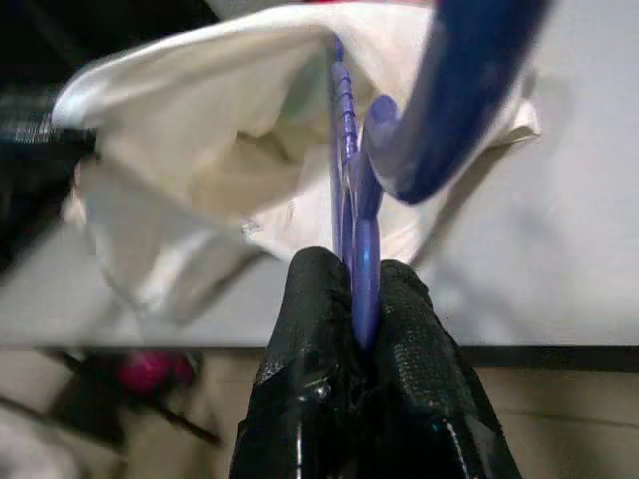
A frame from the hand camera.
**Question:** Which one's nearer, the spot at (531, 80) or the spot at (557, 330)?
**Answer:** the spot at (557, 330)

**Question:** Which one's nearer, the spot at (520, 210) or the spot at (602, 324)?
**Answer:** the spot at (602, 324)

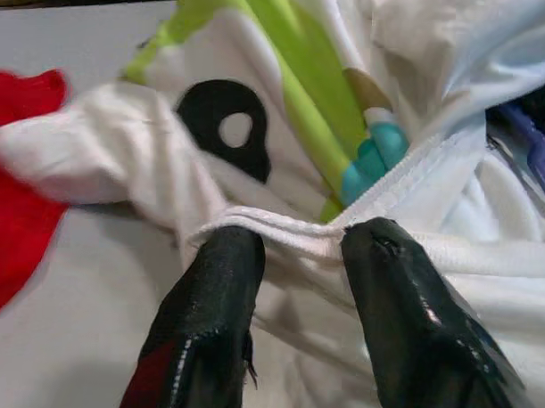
**Question:** Which one's nearer, the spot at (427, 265) or the spot at (404, 92)?
**Answer:** the spot at (427, 265)

**Question:** Which one's nearer, the spot at (490, 198) or the spot at (366, 217)?
**Answer:** the spot at (366, 217)

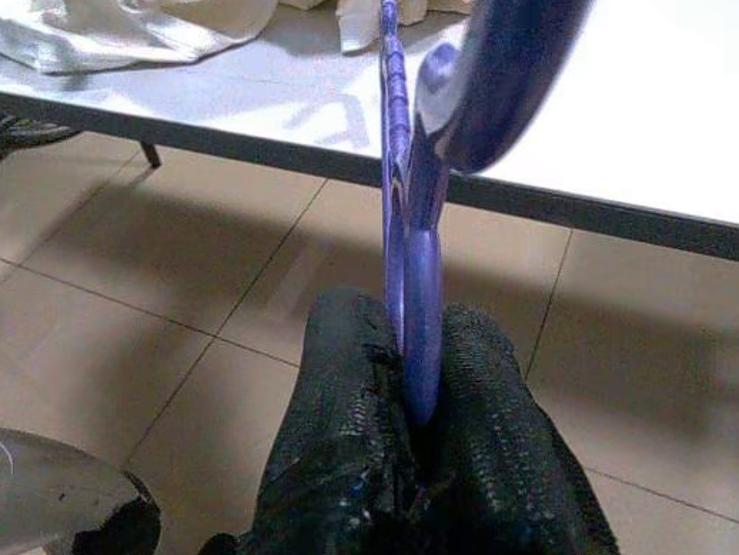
**Question:** Which one's nearer, the spot at (695, 508) or the spot at (278, 82)?
**Answer:** the spot at (278, 82)

**Question:** Which one's nearer, the spot at (705, 420) or the spot at (224, 141)?
**Answer:** the spot at (224, 141)

